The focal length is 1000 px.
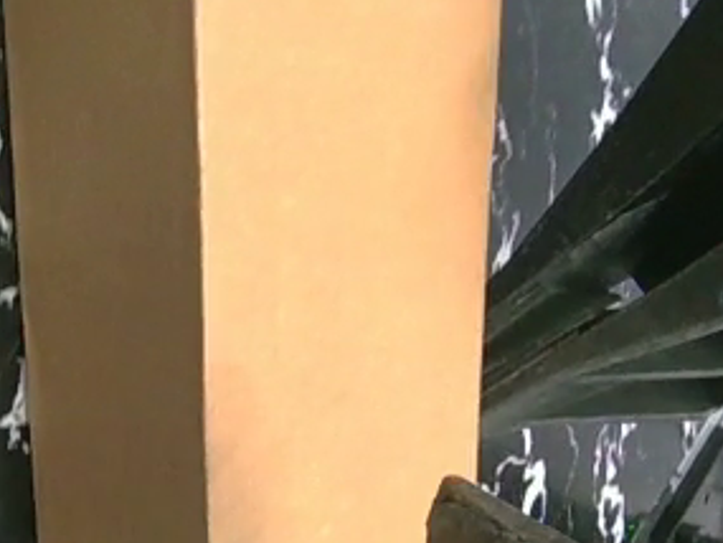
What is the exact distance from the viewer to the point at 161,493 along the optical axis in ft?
0.532

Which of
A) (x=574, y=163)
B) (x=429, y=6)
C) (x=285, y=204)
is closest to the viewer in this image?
(x=285, y=204)

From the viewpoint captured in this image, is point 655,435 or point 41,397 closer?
point 41,397

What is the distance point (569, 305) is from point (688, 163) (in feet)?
0.137

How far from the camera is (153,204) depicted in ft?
0.508

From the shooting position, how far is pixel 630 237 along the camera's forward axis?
0.833 feet

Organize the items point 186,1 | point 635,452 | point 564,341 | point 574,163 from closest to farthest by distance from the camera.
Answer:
1. point 186,1
2. point 564,341
3. point 574,163
4. point 635,452

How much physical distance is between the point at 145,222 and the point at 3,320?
4.4cm

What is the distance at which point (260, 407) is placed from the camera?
0.541 feet

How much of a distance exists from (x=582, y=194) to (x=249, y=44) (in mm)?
116

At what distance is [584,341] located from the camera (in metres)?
0.244

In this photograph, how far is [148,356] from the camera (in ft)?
0.526

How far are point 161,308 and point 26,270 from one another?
0.119ft

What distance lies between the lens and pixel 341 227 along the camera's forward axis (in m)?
0.179

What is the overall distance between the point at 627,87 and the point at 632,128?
7.18 inches

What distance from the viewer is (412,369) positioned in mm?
203

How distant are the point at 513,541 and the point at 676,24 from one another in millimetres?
373

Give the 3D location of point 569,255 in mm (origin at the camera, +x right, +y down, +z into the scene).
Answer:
(47, -3, 248)

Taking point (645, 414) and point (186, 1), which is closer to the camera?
point (186, 1)

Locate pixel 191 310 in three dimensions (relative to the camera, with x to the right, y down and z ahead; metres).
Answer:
(-0.026, 0.006, 0.153)

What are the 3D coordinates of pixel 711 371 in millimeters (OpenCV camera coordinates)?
(83, 25, 257)

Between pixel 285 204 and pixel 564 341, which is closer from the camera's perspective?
pixel 285 204

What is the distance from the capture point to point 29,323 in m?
0.178
